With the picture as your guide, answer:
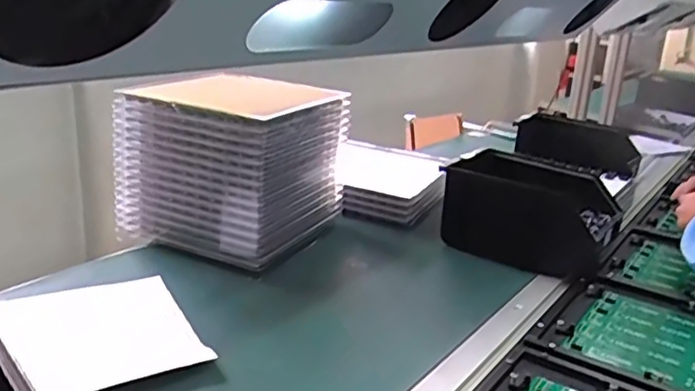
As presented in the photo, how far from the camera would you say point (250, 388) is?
0.57 meters

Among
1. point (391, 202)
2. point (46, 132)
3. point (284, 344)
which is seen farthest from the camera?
point (46, 132)

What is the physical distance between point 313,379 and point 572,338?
0.30 meters

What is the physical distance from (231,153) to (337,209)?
260 millimetres

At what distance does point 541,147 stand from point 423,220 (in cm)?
33.8

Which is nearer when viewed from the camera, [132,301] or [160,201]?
[132,301]

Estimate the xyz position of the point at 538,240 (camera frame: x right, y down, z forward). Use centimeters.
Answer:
(25.9, 6.1, 85.5)

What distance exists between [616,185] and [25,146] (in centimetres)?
176.3

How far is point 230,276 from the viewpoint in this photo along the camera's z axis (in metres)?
0.76

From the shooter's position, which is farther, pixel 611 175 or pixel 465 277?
pixel 611 175

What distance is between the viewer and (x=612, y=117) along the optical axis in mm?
1741

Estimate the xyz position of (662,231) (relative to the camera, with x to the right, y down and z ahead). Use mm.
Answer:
(500, 57, 1003)

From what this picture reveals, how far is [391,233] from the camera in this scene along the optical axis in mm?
939

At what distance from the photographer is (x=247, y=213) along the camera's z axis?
75.9cm

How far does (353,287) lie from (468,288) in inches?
5.64

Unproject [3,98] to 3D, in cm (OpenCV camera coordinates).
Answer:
(-103.0, -29.2, 189.1)

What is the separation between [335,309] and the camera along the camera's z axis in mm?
711

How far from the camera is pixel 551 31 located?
3.403ft

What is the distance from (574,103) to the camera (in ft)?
5.09

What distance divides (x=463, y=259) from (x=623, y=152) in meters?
0.45

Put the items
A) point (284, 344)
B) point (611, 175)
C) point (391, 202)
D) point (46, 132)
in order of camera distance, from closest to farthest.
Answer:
point (284, 344) < point (391, 202) < point (611, 175) < point (46, 132)

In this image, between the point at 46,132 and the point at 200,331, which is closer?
the point at 200,331

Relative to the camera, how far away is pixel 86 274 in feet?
2.52
